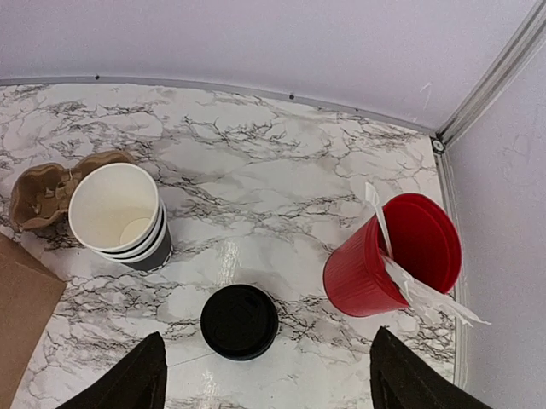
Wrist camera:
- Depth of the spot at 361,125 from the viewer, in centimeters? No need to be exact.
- Roughly 51 centimeters.
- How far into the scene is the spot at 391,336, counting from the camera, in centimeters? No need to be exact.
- I'd say 8 centimeters.
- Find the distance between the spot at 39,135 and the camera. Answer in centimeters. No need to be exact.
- 42 centimeters.
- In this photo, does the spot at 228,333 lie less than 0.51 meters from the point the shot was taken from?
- Yes.
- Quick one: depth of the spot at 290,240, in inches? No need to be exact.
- Around 16 inches.
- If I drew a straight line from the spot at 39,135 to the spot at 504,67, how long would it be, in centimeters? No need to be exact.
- The distance is about 84 centimeters.
